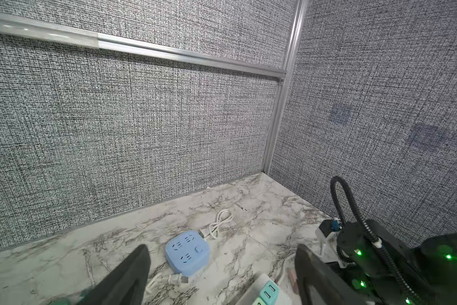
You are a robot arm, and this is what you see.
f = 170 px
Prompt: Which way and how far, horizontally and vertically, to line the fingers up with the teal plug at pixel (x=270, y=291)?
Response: right: 9.8 centimeters, down: 27.8 centimeters

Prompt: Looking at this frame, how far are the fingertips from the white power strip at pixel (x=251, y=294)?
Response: 35.7 centimeters

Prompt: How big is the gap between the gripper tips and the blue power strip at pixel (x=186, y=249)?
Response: 38.9 centimeters

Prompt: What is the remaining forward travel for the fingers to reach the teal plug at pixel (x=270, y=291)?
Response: 11.9 centimeters

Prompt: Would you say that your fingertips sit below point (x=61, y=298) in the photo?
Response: no

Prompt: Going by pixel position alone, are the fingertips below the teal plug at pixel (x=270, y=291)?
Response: no

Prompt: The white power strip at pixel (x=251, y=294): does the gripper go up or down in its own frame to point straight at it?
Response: down

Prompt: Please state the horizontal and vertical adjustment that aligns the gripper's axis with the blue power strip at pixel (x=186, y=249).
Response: left: 8.1 centimeters, down: 30.8 centimeters

